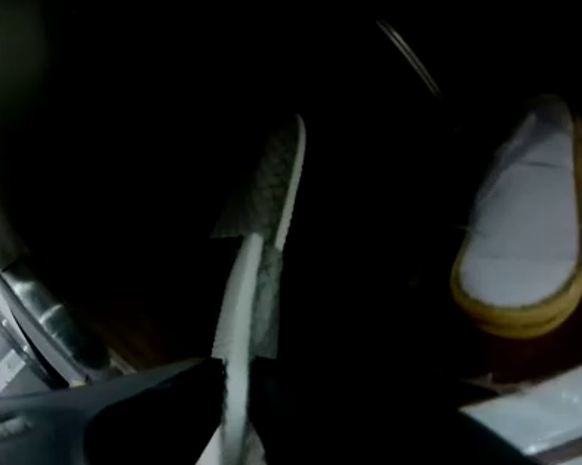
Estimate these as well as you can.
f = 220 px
[INFO] the thin white slipper seen at [243, 317] depth value: 10 cm
[INFO] lens-to-pixel [249, 264] distance: 11 cm
[INFO] lens-to-pixel [225, 326] distance: 10 cm
[INFO] measured depth of pixel [262, 279]: 11 cm
[INFO] estimated depth of pixel [246, 323]: 10 cm
[INFO] pixel [255, 323] camera depth: 10 cm
